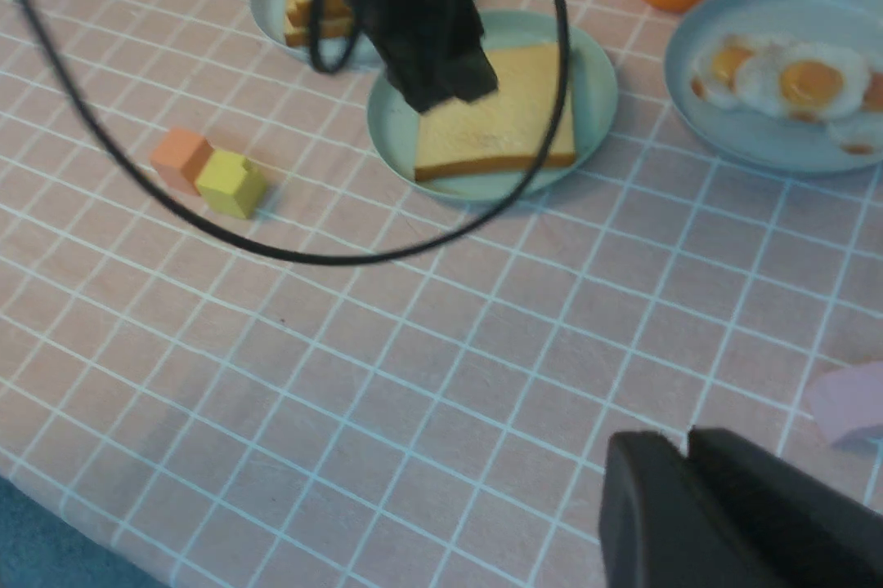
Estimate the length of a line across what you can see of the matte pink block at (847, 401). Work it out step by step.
Physical size ≈ 3.7 cm
Edges: (842, 369), (853, 437)
Size in pixels = √((853 - 842)² + (437 - 369)²) = 69 px
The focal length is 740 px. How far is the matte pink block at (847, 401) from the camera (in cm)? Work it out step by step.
Depth = focal length · physical size / size in pixels = 740 · 3.7 / 69 = 39.7 cm
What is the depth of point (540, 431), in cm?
46.1
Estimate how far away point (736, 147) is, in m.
0.53
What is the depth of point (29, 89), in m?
0.70
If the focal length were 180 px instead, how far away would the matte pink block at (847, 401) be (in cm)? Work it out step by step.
Depth = focal length · physical size / size in pixels = 180 · 3.7 / 69 = 9.7 cm
